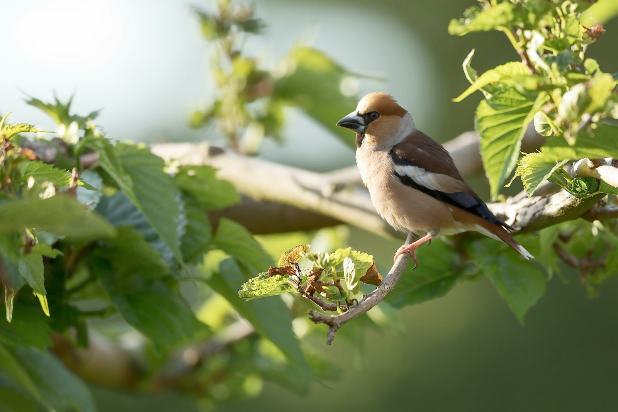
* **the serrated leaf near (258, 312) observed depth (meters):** 0.559
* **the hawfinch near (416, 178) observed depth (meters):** 0.650
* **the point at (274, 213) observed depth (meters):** 0.703
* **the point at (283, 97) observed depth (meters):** 0.798
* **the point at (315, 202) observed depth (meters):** 0.673
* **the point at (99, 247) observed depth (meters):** 0.566
